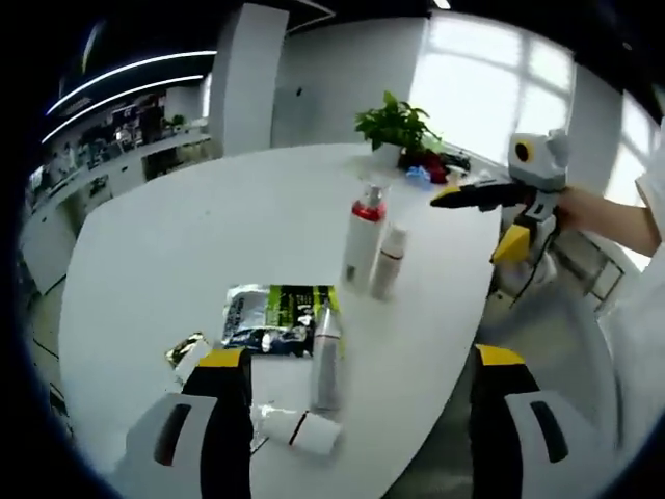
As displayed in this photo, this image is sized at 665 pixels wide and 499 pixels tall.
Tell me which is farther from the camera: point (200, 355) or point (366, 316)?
point (366, 316)

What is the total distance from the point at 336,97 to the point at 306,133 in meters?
0.716

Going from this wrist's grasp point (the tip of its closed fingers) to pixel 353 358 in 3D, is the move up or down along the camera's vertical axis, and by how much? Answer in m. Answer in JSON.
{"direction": "down", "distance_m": 0.070}

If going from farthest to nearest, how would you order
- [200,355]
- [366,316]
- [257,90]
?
[257,90], [366,316], [200,355]

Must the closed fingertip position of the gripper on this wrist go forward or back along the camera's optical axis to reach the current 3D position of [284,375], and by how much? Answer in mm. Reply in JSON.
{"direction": "forward", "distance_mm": 84}

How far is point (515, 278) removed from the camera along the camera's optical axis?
1.025 metres

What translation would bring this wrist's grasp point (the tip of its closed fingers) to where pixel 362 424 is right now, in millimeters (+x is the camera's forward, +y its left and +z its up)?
(52, -11, -121)

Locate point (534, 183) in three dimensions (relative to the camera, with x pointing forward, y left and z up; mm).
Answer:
(185, -215, 87)

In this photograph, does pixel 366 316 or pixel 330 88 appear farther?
pixel 330 88

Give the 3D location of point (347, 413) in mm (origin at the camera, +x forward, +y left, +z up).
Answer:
(186, 6, -162)

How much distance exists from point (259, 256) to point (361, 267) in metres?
0.183

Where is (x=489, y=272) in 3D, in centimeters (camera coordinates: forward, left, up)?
(42.8, -30.7, -3.7)

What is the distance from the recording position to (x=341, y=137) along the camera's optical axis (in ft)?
8.189

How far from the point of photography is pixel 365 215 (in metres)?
0.260

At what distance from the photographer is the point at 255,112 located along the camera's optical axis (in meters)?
2.113

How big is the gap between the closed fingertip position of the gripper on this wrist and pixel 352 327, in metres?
0.159

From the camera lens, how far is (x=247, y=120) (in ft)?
6.886

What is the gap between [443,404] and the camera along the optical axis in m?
0.198

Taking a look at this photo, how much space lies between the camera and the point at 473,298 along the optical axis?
35.3 centimetres

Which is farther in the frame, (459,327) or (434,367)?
(459,327)

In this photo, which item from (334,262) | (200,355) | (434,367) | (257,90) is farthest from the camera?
(257,90)

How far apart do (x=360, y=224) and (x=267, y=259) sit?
0.184m

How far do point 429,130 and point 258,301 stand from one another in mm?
1051

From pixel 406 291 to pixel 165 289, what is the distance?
398mm

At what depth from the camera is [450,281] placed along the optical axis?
38.5 centimetres

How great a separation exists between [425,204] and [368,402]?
24.75 inches

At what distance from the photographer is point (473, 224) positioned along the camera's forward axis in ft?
2.090
